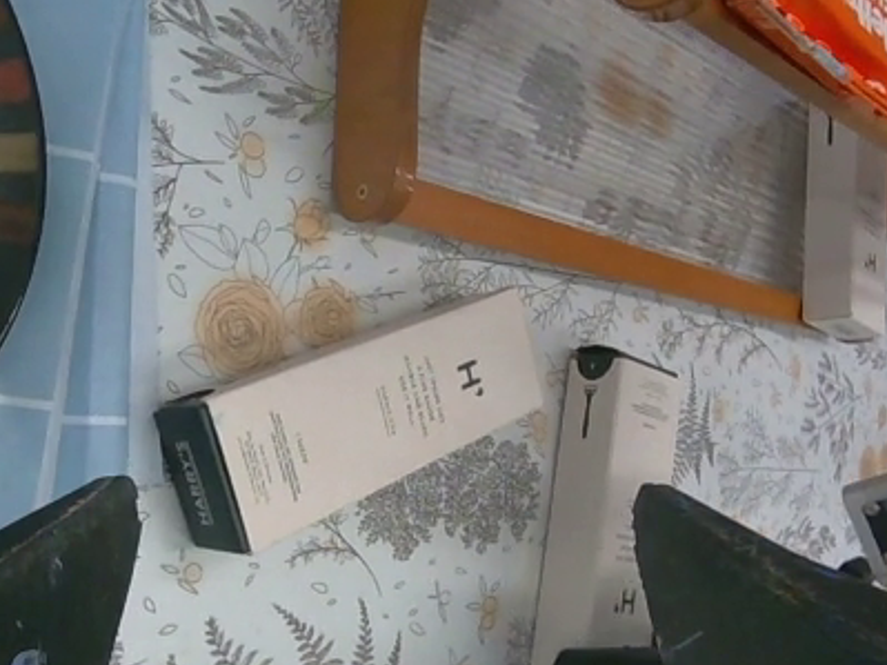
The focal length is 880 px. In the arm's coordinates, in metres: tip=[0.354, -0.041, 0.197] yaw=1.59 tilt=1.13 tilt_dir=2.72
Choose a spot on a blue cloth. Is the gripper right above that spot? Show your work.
Blue cloth: at (41, 425)
Spot straight below the gripper: (32, 483)
Error right in the picture ≈ 0.001 m
Error up in the picture ≈ 0.018 m
Picture right, in the arm's axes = (cos(yaw), sin(yaw)) = (cos(1.59), sin(1.59)) = (-0.019, 1.000)
Picture up, in the arm's axes = (-sin(yaw), cos(yaw)) = (-1.000, -0.019)
Move = error right × picture right + error up × picture up = 0.001 × (-0.019, 1.000) + 0.018 × (-1.000, -0.019) = (-0.018, 0.001) m
New position = tip + move = (0.354, -0.041) + (-0.018, 0.001) = (0.336, -0.040) m
Length of the move = √((-0.018)² + 0.001²) = 0.018 m
Lined up (within 0.02 m)? 0.018 < 0.02, so yes
